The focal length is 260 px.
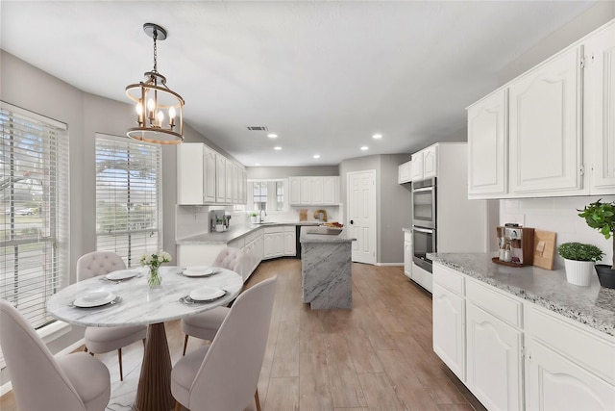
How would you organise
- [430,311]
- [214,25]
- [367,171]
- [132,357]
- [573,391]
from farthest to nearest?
1. [367,171]
2. [430,311]
3. [132,357]
4. [214,25]
5. [573,391]

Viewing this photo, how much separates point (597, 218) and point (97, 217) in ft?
13.0

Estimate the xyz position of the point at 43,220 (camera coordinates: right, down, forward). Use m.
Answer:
(-2.35, 0.14, 2.30)

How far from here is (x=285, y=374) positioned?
83.0 inches

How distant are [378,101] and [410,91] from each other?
14.5 inches

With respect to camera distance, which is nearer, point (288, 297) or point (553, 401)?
point (553, 401)

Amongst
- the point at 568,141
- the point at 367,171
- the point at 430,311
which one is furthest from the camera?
the point at 367,171

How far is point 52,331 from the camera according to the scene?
2258mm

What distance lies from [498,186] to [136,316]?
248cm

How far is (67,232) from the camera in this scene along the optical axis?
8.13 ft

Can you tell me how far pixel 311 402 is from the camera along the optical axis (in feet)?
5.91

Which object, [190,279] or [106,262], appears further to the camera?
[106,262]

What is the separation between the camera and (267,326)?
146cm

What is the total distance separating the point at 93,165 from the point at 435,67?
138 inches

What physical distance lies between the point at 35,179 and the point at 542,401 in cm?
376

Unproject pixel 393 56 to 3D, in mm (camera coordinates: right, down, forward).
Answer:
(693, -1200, 2078)

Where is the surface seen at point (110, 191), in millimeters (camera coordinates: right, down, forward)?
(-2188, -160, 2871)

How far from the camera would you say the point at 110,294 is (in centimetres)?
160

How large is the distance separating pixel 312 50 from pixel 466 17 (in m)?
1.04

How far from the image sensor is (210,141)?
15.4 ft

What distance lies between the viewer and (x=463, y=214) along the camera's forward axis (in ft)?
12.0

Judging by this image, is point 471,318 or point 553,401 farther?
point 471,318

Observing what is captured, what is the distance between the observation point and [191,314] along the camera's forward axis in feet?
4.54
